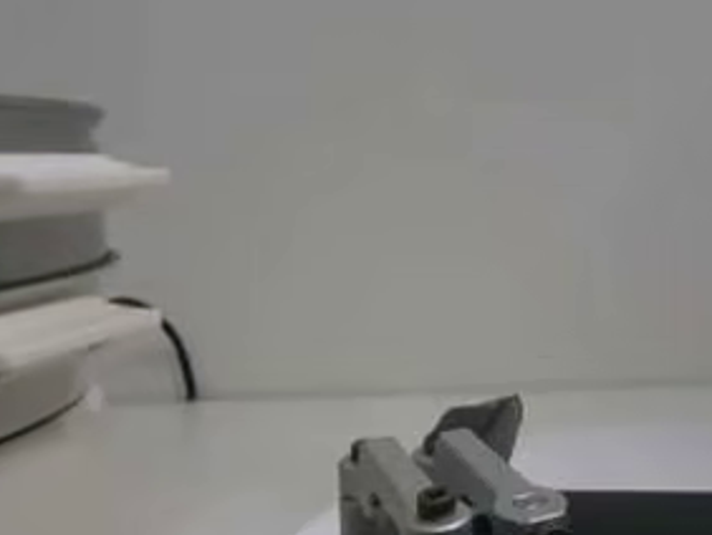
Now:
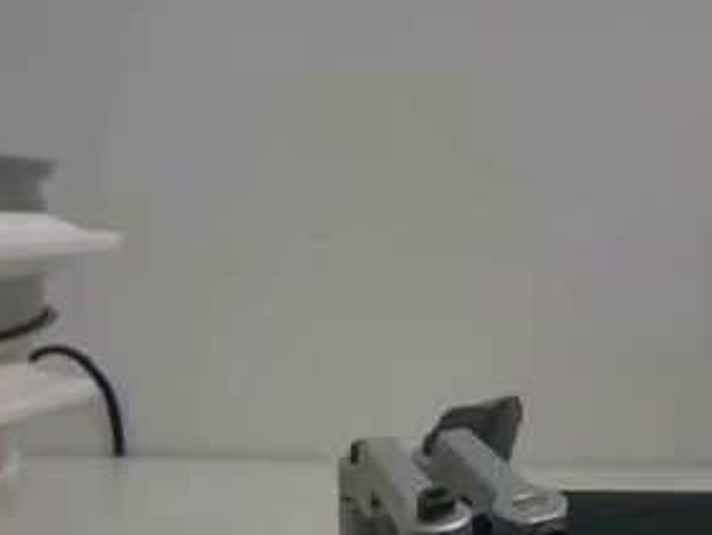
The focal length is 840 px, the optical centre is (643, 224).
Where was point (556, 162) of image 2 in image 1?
[585, 88]
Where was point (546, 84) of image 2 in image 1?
[570, 10]
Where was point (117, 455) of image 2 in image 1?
[189, 399]
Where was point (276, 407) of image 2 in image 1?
[333, 344]
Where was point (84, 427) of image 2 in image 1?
[158, 374]
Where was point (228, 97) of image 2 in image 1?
[260, 45]
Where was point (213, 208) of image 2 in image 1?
[256, 155]
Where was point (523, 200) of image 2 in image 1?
[555, 128]
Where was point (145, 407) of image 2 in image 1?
[210, 351]
